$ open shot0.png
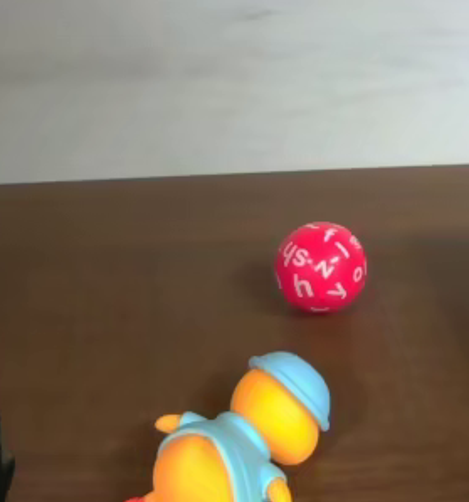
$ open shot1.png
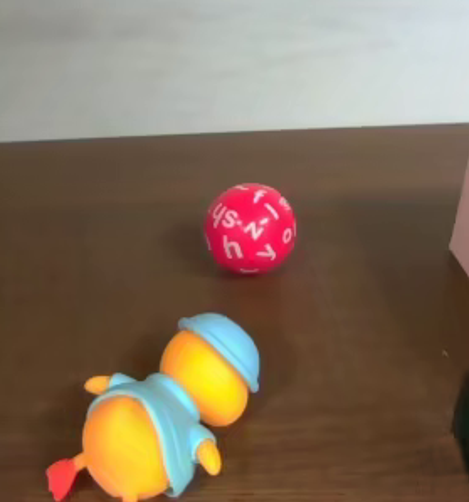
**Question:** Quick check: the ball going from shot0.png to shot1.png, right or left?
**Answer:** left

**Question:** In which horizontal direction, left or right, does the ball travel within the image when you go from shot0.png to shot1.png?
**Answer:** left

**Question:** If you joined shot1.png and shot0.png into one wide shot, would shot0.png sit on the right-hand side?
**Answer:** no

